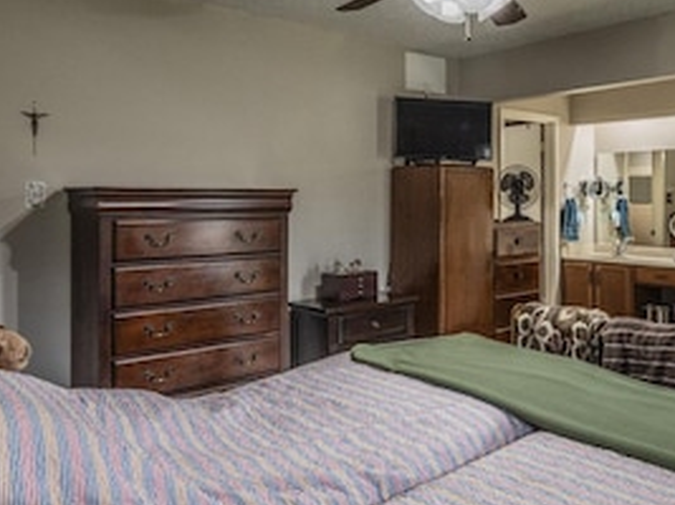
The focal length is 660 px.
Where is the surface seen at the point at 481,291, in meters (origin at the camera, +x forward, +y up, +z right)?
(4.69, -0.28, 1.07)

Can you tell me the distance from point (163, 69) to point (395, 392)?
2.78 metres

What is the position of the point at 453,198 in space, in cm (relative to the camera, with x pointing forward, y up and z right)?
(447, 38, 83)

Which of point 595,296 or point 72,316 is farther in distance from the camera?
point 595,296

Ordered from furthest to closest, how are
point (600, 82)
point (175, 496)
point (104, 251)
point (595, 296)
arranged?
point (595, 296), point (600, 82), point (104, 251), point (175, 496)

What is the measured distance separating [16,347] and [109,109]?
2.25 m

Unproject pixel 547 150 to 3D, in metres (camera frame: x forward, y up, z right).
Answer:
(5.42, 0.89, 1.83)

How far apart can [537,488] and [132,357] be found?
238 cm

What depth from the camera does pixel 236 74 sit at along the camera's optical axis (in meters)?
4.14

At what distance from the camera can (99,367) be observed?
3.26 metres

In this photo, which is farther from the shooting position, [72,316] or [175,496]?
[72,316]

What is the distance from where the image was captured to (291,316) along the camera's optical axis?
4357 mm

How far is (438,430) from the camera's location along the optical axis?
1551 mm

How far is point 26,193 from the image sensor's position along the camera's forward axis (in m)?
3.60

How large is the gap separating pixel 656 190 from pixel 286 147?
10.2ft

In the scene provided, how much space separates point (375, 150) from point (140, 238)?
6.44 ft

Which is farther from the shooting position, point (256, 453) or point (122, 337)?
point (122, 337)

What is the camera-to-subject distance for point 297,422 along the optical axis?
1.65 m

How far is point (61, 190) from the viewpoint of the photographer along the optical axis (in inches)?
144

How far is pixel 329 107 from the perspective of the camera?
4.50 metres

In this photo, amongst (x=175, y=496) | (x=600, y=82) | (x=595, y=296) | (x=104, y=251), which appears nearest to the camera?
(x=175, y=496)

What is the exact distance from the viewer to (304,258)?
4.48 m

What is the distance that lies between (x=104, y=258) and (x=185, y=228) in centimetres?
38
